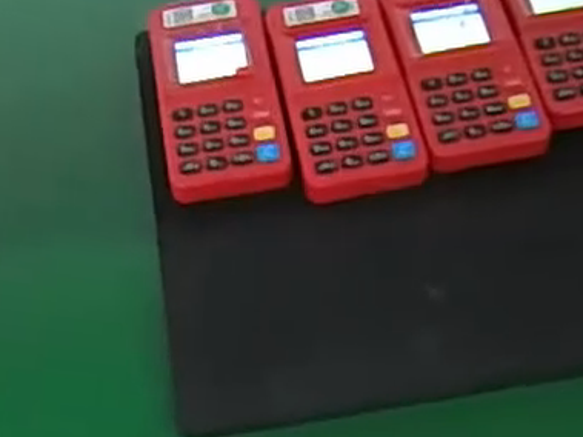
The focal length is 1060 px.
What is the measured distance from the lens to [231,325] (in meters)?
0.483

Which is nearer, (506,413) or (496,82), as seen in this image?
(506,413)

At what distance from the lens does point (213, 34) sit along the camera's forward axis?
1.823 ft

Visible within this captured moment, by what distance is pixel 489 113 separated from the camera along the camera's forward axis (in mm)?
528

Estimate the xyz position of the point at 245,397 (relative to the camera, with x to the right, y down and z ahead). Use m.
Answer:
(-0.021, 0.080, 0.474)

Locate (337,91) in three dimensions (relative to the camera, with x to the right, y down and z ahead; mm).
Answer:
(23, -64, 538)

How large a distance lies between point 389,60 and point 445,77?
2.9 cm

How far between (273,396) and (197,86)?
0.544ft

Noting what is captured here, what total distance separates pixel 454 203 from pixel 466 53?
0.278 feet

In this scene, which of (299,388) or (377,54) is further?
(377,54)

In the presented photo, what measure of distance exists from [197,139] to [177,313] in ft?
0.298

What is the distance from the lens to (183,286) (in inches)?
19.58

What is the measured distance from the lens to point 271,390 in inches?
18.78

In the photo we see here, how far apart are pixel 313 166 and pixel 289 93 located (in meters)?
0.045

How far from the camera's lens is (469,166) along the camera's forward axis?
521 millimetres

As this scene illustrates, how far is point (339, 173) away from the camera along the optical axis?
51.4cm

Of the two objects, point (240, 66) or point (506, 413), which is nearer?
point (506, 413)

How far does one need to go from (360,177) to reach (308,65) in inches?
2.79

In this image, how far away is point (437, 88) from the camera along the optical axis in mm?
536

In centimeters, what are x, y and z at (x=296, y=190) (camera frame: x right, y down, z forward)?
(0.2, -1.4, 51.6)

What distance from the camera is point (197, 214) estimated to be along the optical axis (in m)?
0.513
